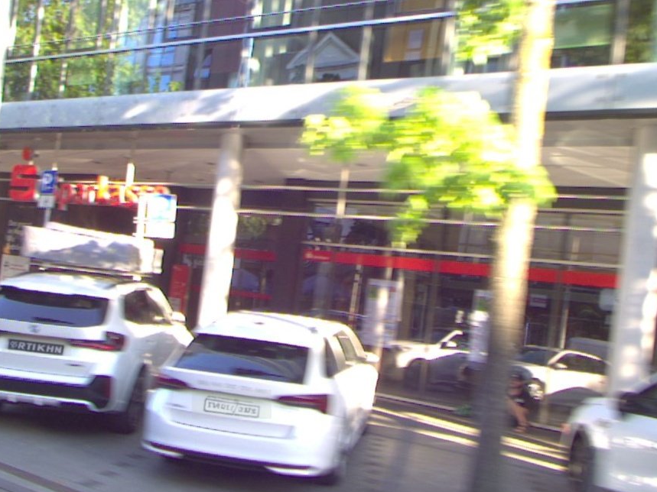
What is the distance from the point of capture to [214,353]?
6353 millimetres

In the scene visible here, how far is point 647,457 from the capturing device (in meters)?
5.73

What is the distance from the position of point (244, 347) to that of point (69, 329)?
2075 mm

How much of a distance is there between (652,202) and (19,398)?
23.8 feet

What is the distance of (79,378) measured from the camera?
7360 mm

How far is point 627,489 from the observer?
5.95 meters

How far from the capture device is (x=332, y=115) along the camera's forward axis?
4869mm

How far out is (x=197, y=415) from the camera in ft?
20.3

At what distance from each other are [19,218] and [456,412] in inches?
504

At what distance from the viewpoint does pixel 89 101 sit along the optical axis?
44.5 ft

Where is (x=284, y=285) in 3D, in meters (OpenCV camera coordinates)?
(-0.87, 0.75, 14.88)

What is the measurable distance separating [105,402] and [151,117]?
641 centimetres

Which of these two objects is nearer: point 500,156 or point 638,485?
point 500,156

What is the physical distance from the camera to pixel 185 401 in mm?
6273

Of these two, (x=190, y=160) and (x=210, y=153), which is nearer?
(x=210, y=153)

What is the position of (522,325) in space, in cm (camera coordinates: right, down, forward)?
(141, 56, 552)

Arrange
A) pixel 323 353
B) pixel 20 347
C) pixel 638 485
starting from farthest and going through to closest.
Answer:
pixel 20 347 > pixel 323 353 > pixel 638 485

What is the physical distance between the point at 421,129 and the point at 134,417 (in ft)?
15.3

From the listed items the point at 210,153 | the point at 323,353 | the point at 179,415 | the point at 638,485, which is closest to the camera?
the point at 638,485

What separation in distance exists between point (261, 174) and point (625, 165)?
7.02m

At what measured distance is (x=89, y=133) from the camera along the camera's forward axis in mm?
13620

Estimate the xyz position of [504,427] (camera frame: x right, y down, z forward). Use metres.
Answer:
(1.27, 1.27, 5.45)

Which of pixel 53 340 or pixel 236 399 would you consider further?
pixel 53 340
